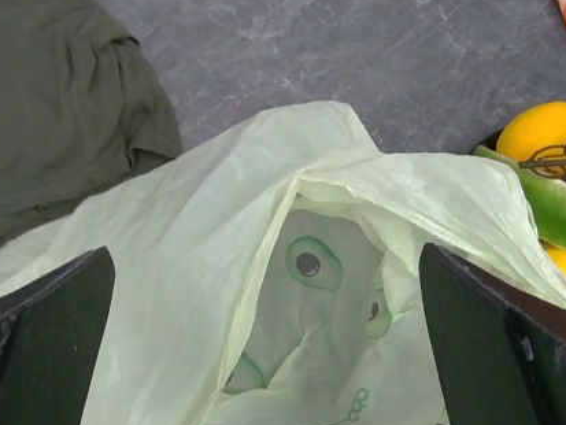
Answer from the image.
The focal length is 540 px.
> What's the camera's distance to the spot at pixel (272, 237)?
The estimated depth of the spot at pixel (272, 237) from the camera is 11in.
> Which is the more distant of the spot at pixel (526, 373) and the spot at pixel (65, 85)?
For the spot at pixel (526, 373) versus the spot at pixel (65, 85), the deeper object is the spot at pixel (65, 85).
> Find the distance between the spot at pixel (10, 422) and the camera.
The z-distance from the camera to the spot at pixel (10, 422) is 4in.
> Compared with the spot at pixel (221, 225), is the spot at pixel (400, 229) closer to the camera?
no
